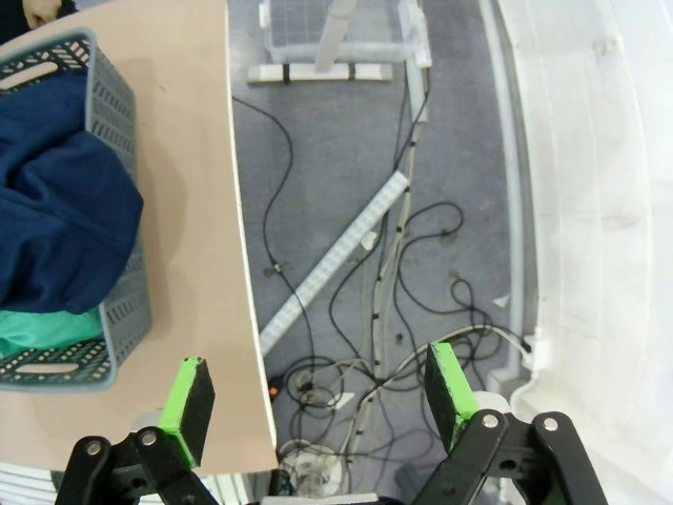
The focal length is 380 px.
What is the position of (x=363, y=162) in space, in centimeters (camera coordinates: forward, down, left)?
(129.6, -34.7, -9.4)

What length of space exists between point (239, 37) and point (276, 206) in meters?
0.65

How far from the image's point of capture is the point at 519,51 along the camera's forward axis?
122.3 centimetres

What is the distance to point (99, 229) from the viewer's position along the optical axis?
232 millimetres

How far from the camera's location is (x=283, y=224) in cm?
128.1

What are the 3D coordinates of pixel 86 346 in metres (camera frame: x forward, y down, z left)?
(0.322, 0.085, 0.251)

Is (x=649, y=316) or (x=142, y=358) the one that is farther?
(x=649, y=316)

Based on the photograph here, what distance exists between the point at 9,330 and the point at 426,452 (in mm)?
1547

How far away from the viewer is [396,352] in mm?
1374

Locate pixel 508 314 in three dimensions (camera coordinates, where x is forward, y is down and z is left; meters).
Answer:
(1.426, 0.206, -0.693)

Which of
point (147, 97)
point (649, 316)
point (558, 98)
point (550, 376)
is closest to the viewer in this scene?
point (147, 97)

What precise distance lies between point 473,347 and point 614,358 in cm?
57.2

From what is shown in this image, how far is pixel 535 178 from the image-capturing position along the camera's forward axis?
4.273 ft

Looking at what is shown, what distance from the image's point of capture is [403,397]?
138.7 centimetres

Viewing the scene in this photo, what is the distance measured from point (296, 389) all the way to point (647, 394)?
1.18 m

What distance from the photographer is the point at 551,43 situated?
103.8 cm

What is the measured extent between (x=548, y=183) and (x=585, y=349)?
1.987ft

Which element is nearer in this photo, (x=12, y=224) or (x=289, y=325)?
(x=12, y=224)

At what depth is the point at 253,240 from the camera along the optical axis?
4.178ft

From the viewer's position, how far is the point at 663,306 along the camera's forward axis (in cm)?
75.4

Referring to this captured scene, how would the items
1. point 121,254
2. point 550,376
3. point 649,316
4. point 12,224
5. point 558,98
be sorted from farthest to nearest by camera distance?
point 550,376, point 558,98, point 649,316, point 121,254, point 12,224

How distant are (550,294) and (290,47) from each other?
49.73 inches

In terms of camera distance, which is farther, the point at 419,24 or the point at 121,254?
the point at 419,24
